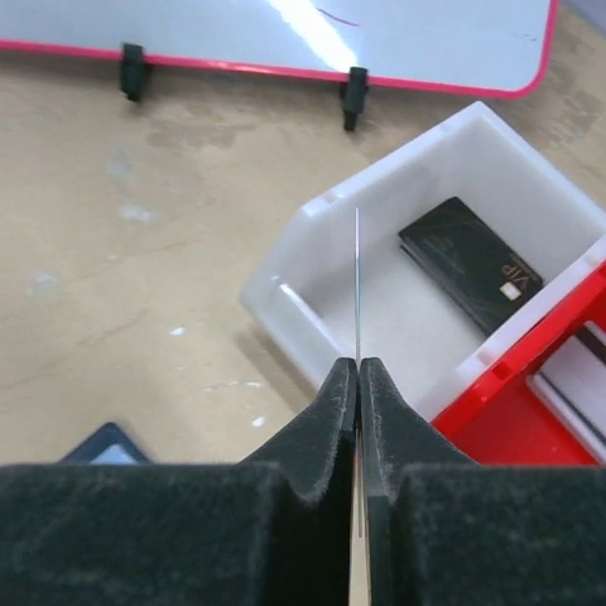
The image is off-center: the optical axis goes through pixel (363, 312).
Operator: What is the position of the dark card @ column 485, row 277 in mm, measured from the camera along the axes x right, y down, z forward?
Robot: (78, -23, 354)
